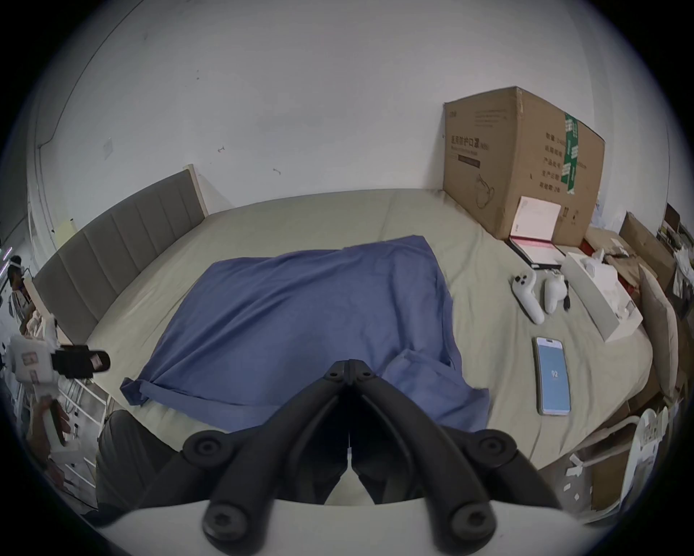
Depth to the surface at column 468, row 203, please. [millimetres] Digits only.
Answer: 730
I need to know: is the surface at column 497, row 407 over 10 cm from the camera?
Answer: Yes
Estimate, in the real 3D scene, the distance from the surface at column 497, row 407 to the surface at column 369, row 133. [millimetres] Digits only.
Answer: 1145
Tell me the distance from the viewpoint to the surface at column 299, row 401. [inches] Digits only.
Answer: 2.8
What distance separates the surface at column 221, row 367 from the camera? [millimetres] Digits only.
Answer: 284
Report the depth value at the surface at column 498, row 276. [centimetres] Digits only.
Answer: 40.3
